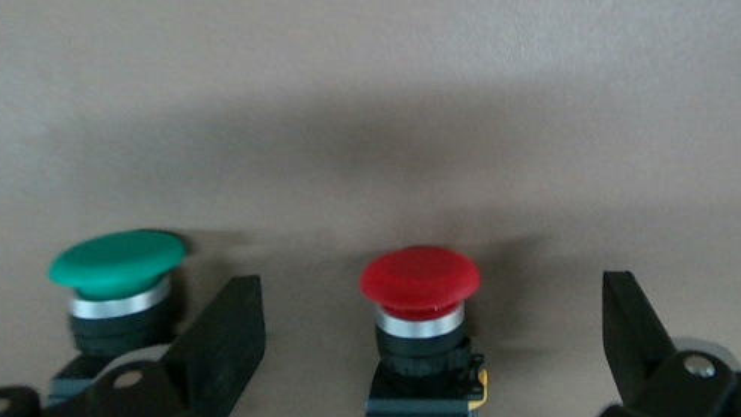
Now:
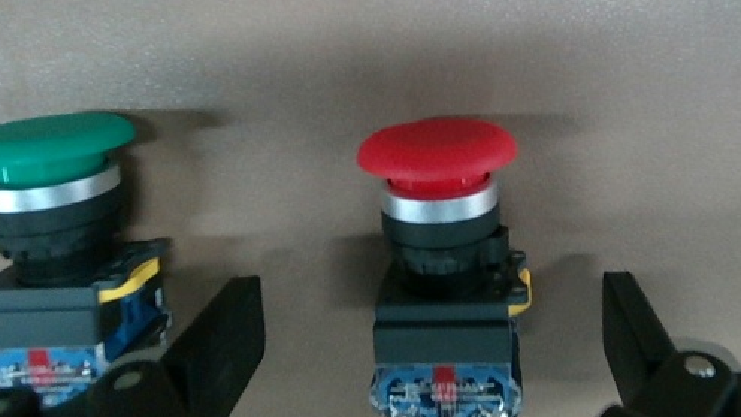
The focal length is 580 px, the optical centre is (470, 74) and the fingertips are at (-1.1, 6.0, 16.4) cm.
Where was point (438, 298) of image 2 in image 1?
[416, 394]
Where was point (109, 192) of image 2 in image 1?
[164, 300]
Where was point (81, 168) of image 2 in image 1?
[146, 283]
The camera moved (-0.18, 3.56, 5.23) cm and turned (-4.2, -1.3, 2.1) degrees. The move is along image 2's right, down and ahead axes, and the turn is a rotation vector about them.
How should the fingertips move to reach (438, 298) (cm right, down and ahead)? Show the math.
Same point in image 1: (416, 394)
Lens distortion: small
With the camera's turn undone = (416, 394) rotated by (4.2, 1.3, -2.1) degrees = (442, 342)
Disparity in y = 342 - 298 = 44 px
Pixels from centre = 342 - 74 = 268 px
Depth = (focal length * move down - pixels from centre * move ahead) / disparity = (580 * 3.56 - 268 * 5.23) / 44 = (2064.8 - 1401.64) / 44 = 663.16 / 44 = 15.1 cm
Right of the camera = (x - centre x) * depth / focal length = (438 - 470) * 15.1 / 580 = -0.8 cm
Down from the camera = (y - centre y) * depth / focal length = (298 - 74) * 15.1 / 580 = 5.8 cm
From the fingertips = (right, down, depth) - fingertips = (-0.8, 5.8, 15.1) - (-1.1, 6.0, 16.4) = (0.3, -0.2, -1.3) cm
Is that point where the fingertips would close? yes
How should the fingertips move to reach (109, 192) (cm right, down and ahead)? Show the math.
Same point in image 1: (164, 300)
Lens distortion: small
With the camera's turn undone = (164, 300) rotated by (4.2, 1.3, -2.1) degrees = (196, 260)
Disparity in x = 196 - 109 = 87 px
Pixels from centre = 196 - 470 = -274 px
Depth = (focal length * move right - pixels from centre * move ahead) / disparity = (580 * (-0.18) - (-274) * 5.23) / 87 = (-104.4 - (-1433.02)) / 87 = 1328.62 / 87 = 15.3 cm
Right of the camera = (x - centre x) * depth / focal length = (109 - 470) * 15.3 / 580 = -9.5 cm
Down from the camera = (y - centre y) * depth / focal length = (192 - 74) * 15.3 / 580 = 3.1 cm
From the fingertips = (right, down, depth) - fingertips = (-9.5, 3.1, 15.3) - (-1.1, 6.0, 16.4) = (-8.4, -2.9, -1.1) cm
Is that point where the fingertips would close? no
